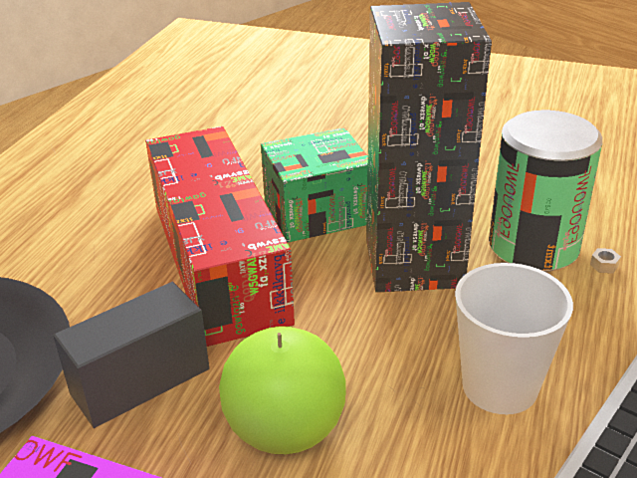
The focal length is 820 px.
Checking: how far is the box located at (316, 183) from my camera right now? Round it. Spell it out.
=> Sixty-eight centimetres
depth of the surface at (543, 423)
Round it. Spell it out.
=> Fifty-four centimetres
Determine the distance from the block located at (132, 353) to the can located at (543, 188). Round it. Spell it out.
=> Thirty-two centimetres
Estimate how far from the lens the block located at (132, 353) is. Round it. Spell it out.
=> Fifty-three centimetres
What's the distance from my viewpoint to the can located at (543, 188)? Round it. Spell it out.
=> Sixty-one centimetres
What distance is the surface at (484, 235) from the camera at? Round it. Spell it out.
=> Seventy centimetres
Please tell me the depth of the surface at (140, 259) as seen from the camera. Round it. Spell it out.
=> Sixty-nine centimetres
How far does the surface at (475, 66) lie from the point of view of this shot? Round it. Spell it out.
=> Fifty-four centimetres
